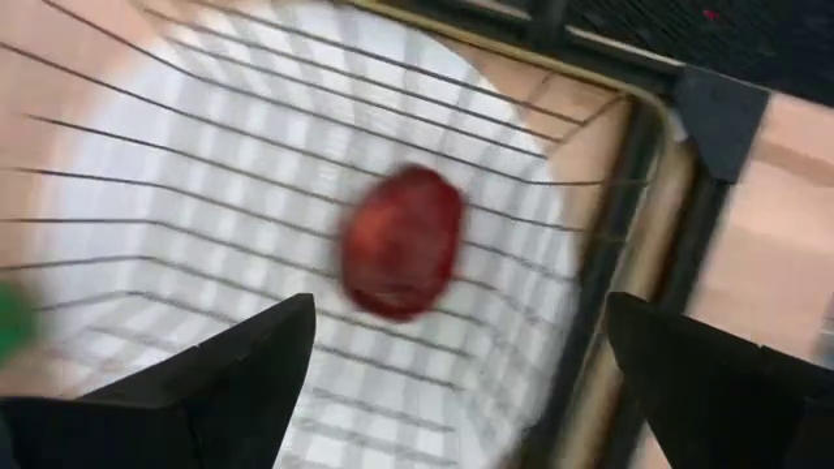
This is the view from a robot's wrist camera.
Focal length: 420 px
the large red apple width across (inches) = 2.5
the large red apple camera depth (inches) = 8.4
